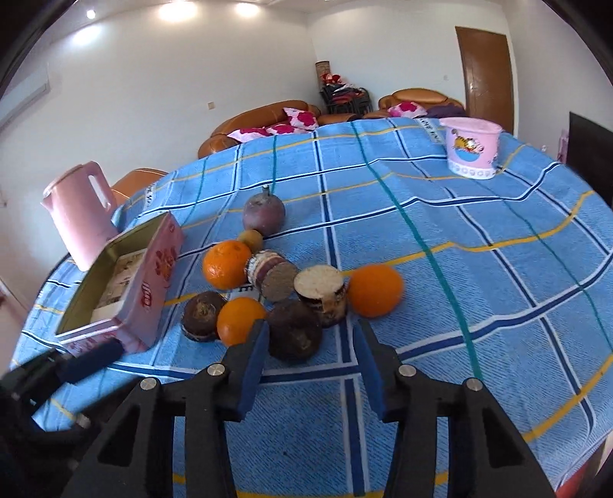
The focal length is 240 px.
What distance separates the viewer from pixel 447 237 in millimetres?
180

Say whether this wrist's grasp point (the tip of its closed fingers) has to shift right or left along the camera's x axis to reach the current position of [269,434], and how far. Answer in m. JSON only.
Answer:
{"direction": "left", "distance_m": 0.023}

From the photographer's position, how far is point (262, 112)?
2465 mm

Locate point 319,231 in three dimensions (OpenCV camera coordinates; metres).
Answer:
(0.011, -0.033, 0.240)

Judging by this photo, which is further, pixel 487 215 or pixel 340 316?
pixel 487 215

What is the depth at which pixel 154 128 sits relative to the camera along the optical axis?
1.727 meters

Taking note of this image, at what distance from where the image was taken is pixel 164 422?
5.3 centimetres

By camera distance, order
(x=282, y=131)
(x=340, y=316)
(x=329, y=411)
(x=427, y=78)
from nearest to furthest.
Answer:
(x=329, y=411) → (x=340, y=316) → (x=282, y=131) → (x=427, y=78)

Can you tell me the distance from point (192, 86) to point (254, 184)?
2670 mm

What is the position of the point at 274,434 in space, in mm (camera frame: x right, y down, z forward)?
(-19, 96, 106)

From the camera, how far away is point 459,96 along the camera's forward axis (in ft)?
7.859

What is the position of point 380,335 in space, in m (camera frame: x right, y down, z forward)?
(0.046, 0.046, 0.141)

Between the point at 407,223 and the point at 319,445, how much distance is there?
19.7cm

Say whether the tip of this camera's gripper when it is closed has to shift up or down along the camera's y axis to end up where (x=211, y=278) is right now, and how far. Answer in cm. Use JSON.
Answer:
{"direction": "up", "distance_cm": 2.4}

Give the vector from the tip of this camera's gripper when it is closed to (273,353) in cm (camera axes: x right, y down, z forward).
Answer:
(-2.2, 1.7, 0.2)

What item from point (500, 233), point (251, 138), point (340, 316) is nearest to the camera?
point (340, 316)

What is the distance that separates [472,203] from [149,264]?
36.7 cm

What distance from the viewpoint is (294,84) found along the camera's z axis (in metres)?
2.946

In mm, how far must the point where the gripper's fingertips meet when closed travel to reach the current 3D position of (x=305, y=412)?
50

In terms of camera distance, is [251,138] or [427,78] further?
[427,78]

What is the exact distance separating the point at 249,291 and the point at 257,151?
1.052 ft

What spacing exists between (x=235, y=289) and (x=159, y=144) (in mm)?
2546

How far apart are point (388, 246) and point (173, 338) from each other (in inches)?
7.98

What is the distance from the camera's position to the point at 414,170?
0.310 m

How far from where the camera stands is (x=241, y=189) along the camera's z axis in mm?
379

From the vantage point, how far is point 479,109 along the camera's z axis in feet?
7.733

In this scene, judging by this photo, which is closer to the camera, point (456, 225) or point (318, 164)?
point (456, 225)
